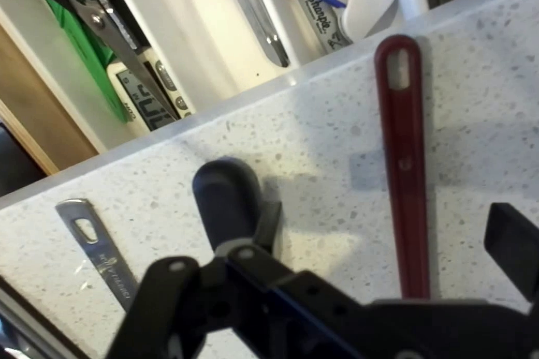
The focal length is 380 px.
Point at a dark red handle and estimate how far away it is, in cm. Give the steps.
Position in the image: (405, 141)
Edges: (386, 168), (425, 165)
Span in the image = √((425 − 386)² + (168 − 165)²) = 39 px
Actual span ≈ 1.9 cm
Depth = focal length × actual span ÷ span in the image = 380 × 1.9 ÷ 39 = 18.5 cm
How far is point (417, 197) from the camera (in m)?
0.192
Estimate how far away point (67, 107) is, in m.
0.312
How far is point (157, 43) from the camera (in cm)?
28.3
